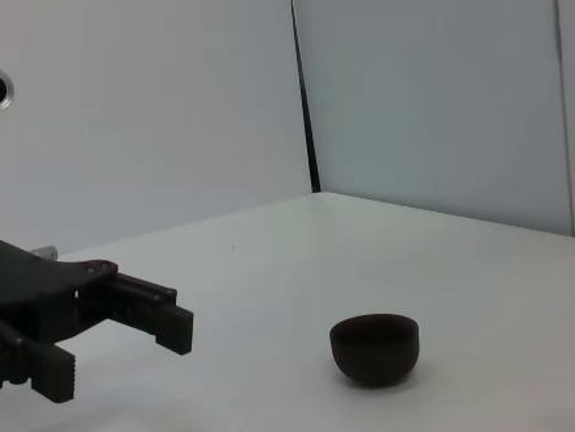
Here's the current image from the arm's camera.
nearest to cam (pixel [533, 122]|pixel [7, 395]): Pixel [7, 395]
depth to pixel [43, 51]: 83.6 centimeters
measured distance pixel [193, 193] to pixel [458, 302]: 44.6 centimeters
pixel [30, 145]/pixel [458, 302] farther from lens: Pixel [30, 145]
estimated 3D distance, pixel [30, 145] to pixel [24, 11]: 14.0 centimeters
